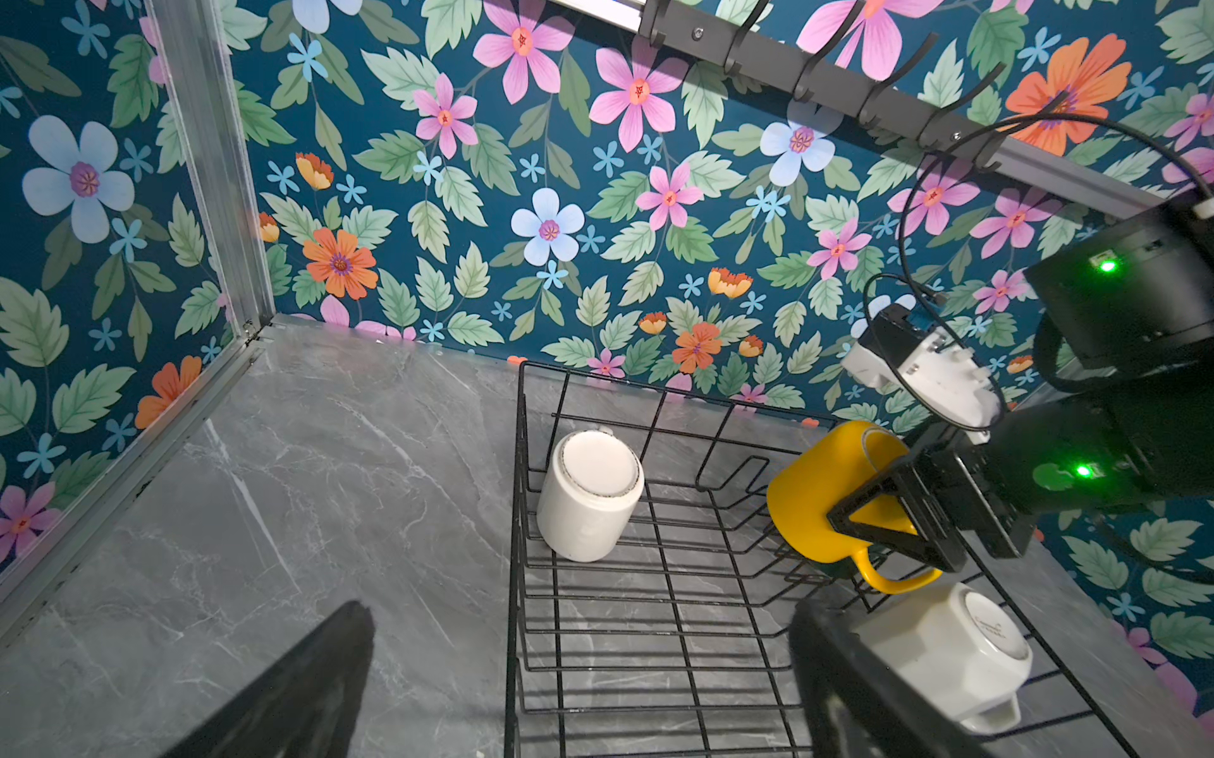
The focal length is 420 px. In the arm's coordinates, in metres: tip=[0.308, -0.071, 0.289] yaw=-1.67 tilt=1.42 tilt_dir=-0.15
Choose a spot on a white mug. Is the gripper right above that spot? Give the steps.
White mug: at (596, 477)
Where the gripper would land: below the image
Error right in the image ≈ 0.056 m
Error up in the image ≈ 0.196 m
Image right, in the arm's axes = (cos(yaw), sin(yaw)) = (cos(-1.67), sin(-1.67)) = (-0.099, -0.995)
Image up, in the arm's axes = (-sin(yaw), cos(yaw)) = (0.995, -0.099)
Move = error right × image right + error up × image up = 0.056 × (-0.099, -0.995) + 0.196 × (0.995, -0.099) = (0.189, -0.075) m
Goal = tip + move = (0.308, -0.071) + (0.189, -0.075) = (0.497, -0.146) m
Length of the move = √(0.189² + (-0.075)²) = 0.203 m
Lined up (within 0.02 m)? 0.203 ≥ 0.02, so no
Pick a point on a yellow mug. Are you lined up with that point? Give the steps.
Yellow mug: at (857, 448)
Where the gripper would land: below the image
Error right in the image ≈ 0.236 m
Error up in the image ≈ 0.185 m
Image right, in the arm's axes = (cos(yaw), sin(yaw)) = (cos(-1.67), sin(-1.67)) = (-0.099, -0.995)
Image up, in the arm's axes = (-sin(yaw), cos(yaw)) = (0.995, -0.099)
Move = error right × image right + error up × image up = 0.236 × (-0.099, -0.995) + 0.185 × (0.995, -0.099) = (0.161, -0.253) m
Goal = tip + move = (0.308, -0.071) + (0.161, -0.253) = (0.469, -0.324) m
Length of the move = √(0.161² + (-0.253)²) = 0.300 m
Lined up (within 0.02 m)? 0.300 ≥ 0.02, so no
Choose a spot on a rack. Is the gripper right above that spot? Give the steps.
Rack: at (647, 638)
Where the gripper would land: below the image
Error right in the image ≈ 0.133 m
Error up in the image ≈ 0.129 m
Image right, in the arm's axes = (cos(yaw), sin(yaw)) = (cos(-1.67), sin(-1.67)) = (-0.099, -0.995)
Image up, in the arm's axes = (-sin(yaw), cos(yaw)) = (0.995, -0.099)
Move = error right × image right + error up × image up = 0.133 × (-0.099, -0.995) + 0.129 × (0.995, -0.099) = (0.115, -0.145) m
Goal = tip + move = (0.308, -0.071) + (0.115, -0.145) = (0.423, -0.216) m
Length of the move = √(0.115² + (-0.145)²) = 0.185 m
Lined up (within 0.02 m)? 0.185 ≥ 0.02, so no
